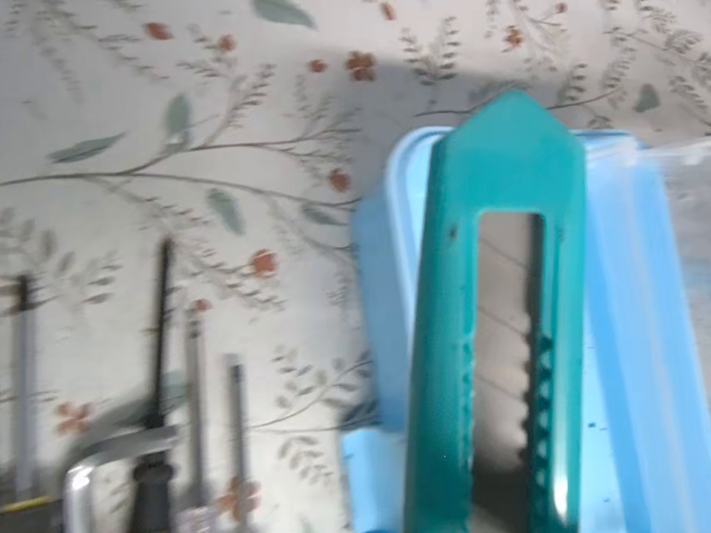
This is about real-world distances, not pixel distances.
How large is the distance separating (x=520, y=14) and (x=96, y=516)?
0.326 metres

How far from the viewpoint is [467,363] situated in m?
0.083

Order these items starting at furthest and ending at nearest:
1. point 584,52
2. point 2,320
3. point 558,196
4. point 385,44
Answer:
point 584,52 → point 385,44 → point 2,320 → point 558,196

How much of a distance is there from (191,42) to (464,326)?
239 millimetres

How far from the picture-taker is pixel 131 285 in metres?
0.260

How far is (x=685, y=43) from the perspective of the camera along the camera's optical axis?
403mm

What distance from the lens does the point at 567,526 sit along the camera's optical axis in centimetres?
8.2

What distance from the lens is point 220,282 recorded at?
0.271m

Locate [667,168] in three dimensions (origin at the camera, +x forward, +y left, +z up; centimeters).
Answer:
(27.4, -16.4, 4.8)

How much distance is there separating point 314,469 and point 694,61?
0.390m

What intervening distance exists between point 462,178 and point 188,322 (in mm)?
201

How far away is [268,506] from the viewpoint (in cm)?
26.4

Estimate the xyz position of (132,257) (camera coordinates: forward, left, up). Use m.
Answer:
(0.262, 0.087, 0.004)

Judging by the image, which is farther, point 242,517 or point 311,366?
point 311,366

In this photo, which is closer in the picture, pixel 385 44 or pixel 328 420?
pixel 328 420

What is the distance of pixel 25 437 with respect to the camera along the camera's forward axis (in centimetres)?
24.2

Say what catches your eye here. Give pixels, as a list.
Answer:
- teal knife (495,359)

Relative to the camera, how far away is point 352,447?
26.6 centimetres
